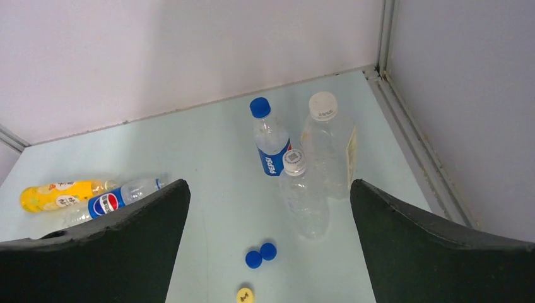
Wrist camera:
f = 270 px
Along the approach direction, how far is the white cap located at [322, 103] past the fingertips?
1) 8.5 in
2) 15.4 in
1
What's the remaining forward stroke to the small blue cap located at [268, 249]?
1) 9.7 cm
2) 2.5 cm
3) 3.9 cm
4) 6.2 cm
1
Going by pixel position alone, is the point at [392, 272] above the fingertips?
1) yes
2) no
2
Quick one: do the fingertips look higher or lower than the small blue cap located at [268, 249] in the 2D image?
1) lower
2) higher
2
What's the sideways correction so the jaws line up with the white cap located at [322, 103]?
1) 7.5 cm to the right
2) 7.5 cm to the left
1
